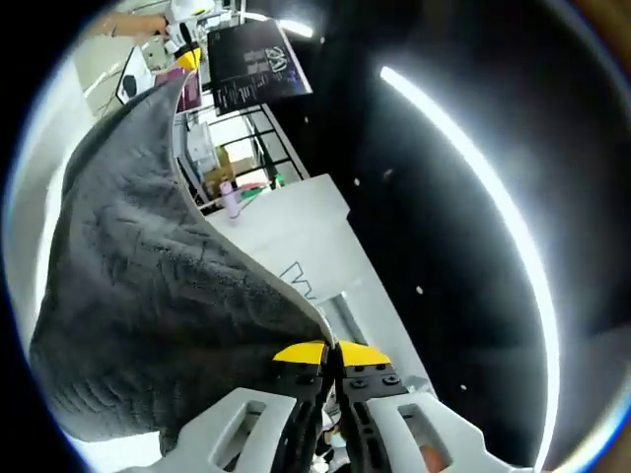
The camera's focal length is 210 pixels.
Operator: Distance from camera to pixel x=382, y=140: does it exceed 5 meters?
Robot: no
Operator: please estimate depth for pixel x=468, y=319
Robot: 1.82 meters
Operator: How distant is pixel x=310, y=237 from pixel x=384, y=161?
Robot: 1.44 meters
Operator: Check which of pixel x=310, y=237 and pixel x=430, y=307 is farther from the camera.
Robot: pixel x=310, y=237
